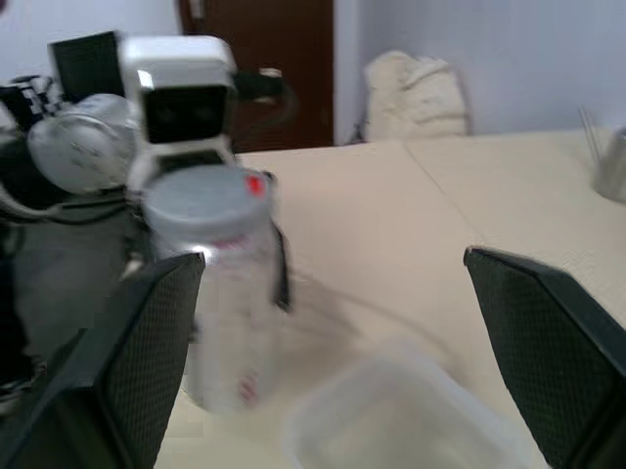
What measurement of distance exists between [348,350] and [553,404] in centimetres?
26.0

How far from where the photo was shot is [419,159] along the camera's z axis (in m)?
0.66

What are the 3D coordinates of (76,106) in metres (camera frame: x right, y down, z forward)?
(-0.163, -0.087, 0.275)

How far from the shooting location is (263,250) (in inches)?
6.05

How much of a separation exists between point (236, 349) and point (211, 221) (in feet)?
0.21

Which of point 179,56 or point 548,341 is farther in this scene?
point 179,56

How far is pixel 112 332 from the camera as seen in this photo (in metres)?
0.06

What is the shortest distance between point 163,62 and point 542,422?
0.18 meters

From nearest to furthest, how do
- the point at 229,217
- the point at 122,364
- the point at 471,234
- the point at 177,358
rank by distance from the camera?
the point at 122,364 < the point at 177,358 < the point at 229,217 < the point at 471,234

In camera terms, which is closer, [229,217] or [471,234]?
[229,217]

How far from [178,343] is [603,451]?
7.9 centimetres

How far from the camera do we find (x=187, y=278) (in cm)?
9.1

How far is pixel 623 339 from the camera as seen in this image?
0.197ft

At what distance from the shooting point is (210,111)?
0.628ft

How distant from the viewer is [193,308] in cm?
9.6

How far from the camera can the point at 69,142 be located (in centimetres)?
26.6

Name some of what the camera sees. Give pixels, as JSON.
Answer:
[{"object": "box", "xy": [391, 415]}, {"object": "jar", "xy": [221, 294]}]

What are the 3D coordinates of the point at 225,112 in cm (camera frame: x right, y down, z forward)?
(-4.0, -5.8, 19.4)
